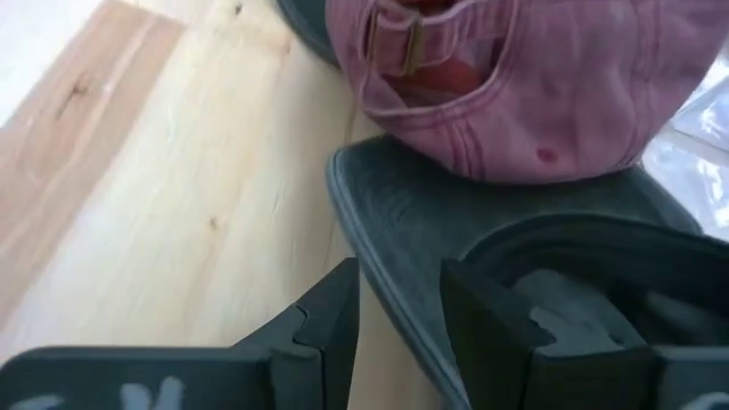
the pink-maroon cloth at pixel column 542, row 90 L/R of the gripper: Right
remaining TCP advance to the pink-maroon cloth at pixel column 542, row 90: 0.081 meters
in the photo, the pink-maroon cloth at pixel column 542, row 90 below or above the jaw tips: Above
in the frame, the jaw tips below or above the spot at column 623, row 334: Above
